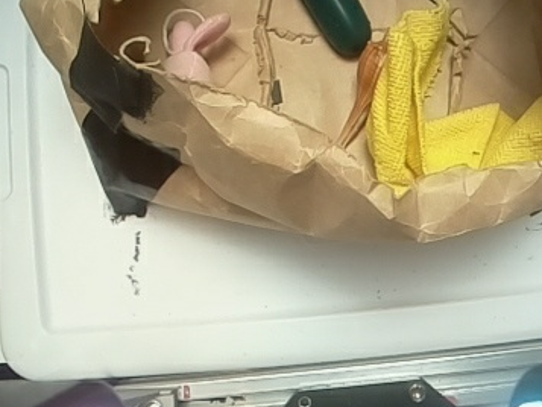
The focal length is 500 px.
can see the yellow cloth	Yes
